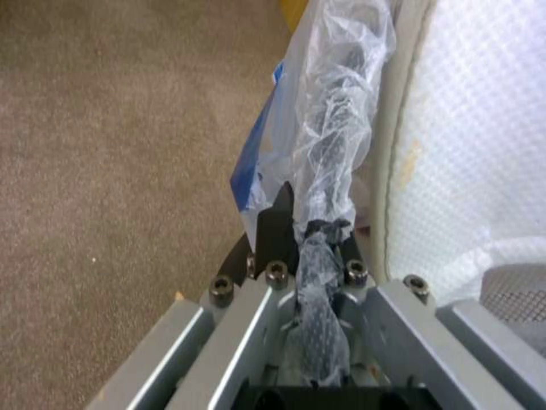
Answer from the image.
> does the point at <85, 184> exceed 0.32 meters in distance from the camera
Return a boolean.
True
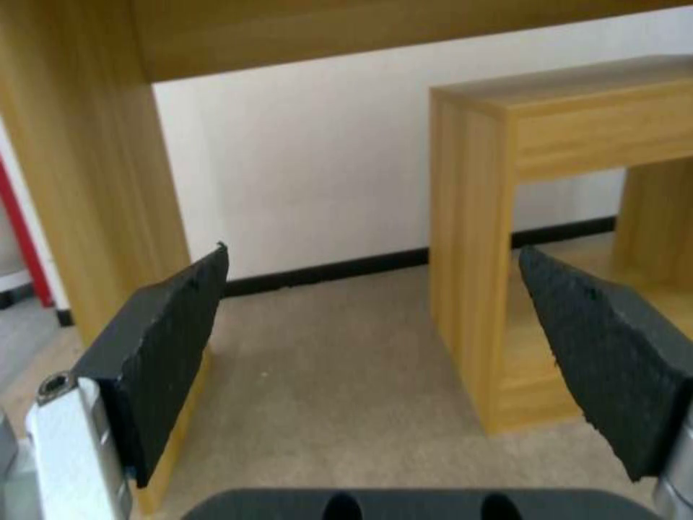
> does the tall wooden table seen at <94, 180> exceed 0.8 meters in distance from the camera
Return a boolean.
False
